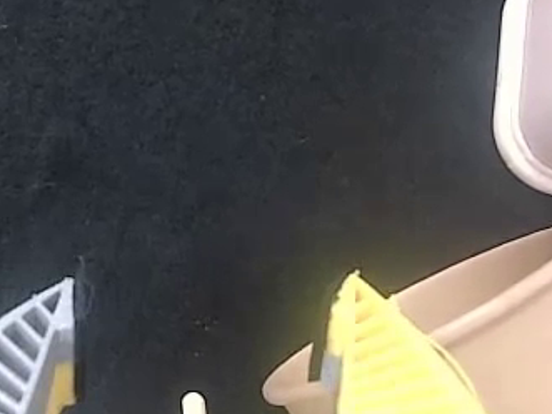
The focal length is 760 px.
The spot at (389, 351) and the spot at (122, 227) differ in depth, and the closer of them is the spot at (389, 351).
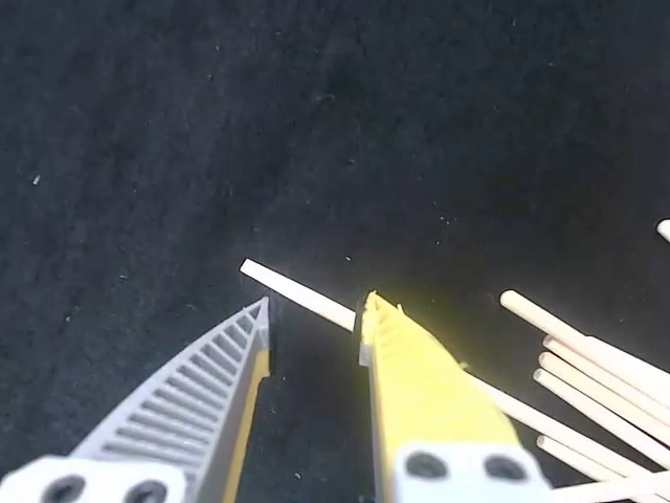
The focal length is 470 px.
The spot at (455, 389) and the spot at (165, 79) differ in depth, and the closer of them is the spot at (455, 389).
